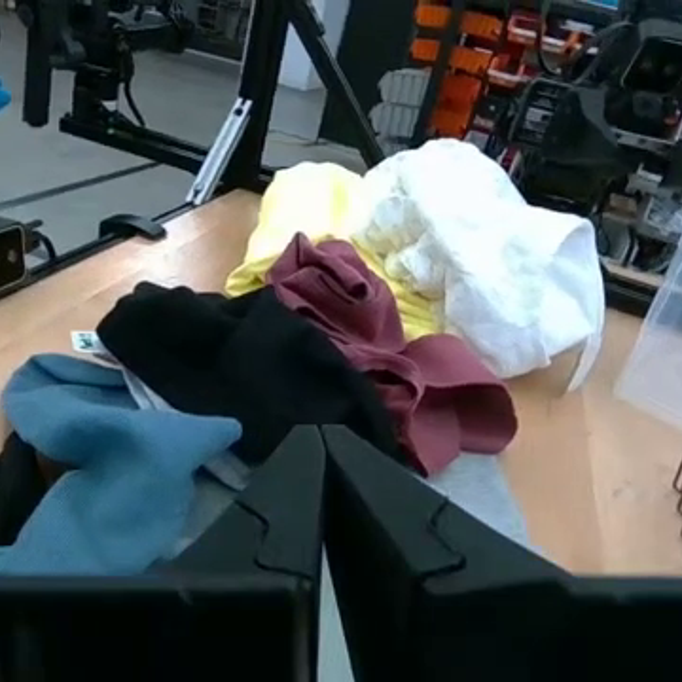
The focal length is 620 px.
<question>Does the part of the blue-grey cloth at pixel (105, 527) fall inside the left half of the frame?</question>
<answer>yes</answer>
<question>Suppose a fan blew on the maroon cloth at pixel (449, 404) from the side that faces away from the centre of the picture. Which way would it get pushed, right or left?</question>
<answer>left</answer>
